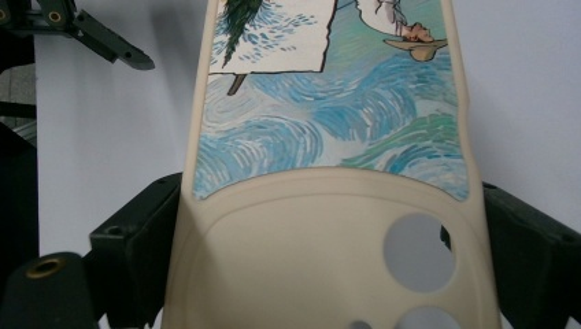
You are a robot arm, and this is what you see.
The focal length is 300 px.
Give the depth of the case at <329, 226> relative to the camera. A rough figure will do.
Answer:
Estimated at 0.07m.
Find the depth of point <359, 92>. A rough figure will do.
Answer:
About 0.07m.
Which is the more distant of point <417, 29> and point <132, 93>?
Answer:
Point <132, 93> is the more distant one.
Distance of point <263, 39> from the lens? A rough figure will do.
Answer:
It's roughly 0.08m from the lens.
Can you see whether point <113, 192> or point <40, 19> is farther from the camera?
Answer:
Point <113, 192>, it's more distant.
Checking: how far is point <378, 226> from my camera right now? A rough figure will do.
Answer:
Looks like 0.07m.
